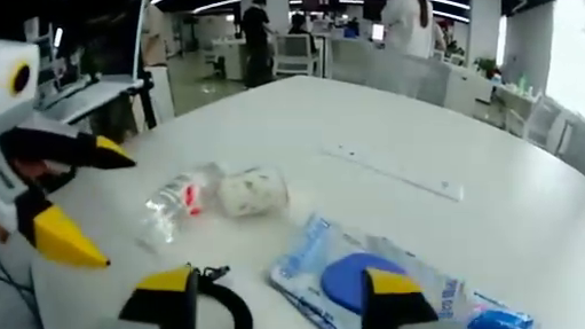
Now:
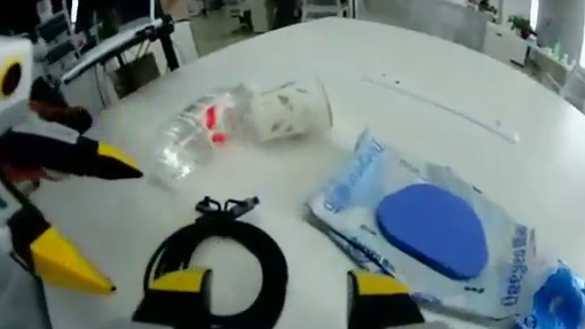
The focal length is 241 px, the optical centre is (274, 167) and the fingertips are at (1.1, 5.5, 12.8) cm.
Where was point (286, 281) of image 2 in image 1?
out of view
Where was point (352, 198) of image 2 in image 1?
[301, 267]
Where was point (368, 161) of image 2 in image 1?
[315, 237]
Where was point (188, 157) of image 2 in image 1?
[171, 228]
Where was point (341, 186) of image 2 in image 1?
[293, 258]
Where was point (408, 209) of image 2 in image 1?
[346, 273]
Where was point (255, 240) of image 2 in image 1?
[229, 298]
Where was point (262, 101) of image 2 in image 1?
[231, 183]
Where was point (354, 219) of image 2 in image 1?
[303, 283]
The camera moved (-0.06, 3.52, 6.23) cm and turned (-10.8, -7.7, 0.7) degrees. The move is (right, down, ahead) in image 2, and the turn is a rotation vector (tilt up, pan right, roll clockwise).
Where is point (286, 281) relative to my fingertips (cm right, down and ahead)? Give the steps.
Same point in image 1: out of view, so can't triangulate
Depth by eye ≈ 15.5 cm
Right of the camera ≈ 0.8 cm
Down from the camera ≈ 8.0 cm
From the fingertips = (right, down, depth) - fingertips = (0.8, 8.0, 15.5) - (1.1, 5.5, 12.8) = (-0.3, 2.5, 2.7) cm
Would the fingertips close on that exact spot? no
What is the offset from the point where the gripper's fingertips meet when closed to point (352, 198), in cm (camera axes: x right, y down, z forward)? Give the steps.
Same point in image 1: (301, 267)
Lens distortion: too large to triangulate
Depth by eye ≈ 19.6 cm
Right of the camera ≈ 6.6 cm
Down from the camera ≈ 2.7 cm
From the fingertips = (right, down, depth) - fingertips = (6.6, 2.7, 19.6) - (1.1, 5.5, 12.8) = (5.5, -2.8, 6.8) cm
Would the fingertips close on that exact spot? no
